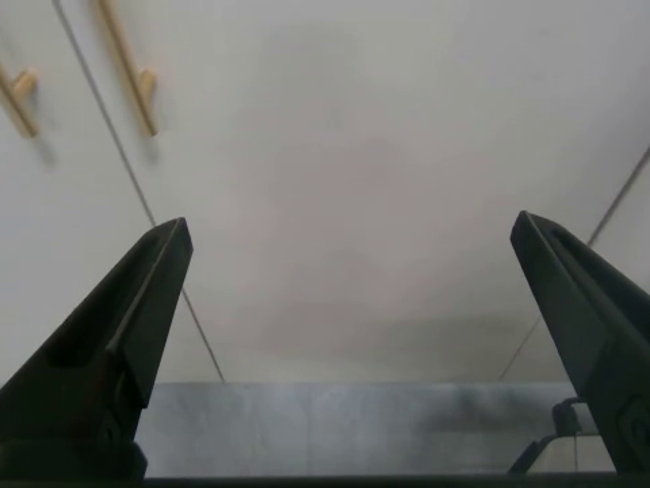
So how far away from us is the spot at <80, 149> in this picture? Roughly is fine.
33 cm
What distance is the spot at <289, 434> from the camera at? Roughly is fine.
73 cm
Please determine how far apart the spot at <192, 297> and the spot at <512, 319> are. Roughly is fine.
37 cm
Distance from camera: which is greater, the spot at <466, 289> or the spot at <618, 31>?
the spot at <466, 289>
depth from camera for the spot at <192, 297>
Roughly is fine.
49 cm
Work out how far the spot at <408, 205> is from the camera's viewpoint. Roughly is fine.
38 cm
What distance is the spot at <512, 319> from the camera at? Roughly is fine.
52 cm
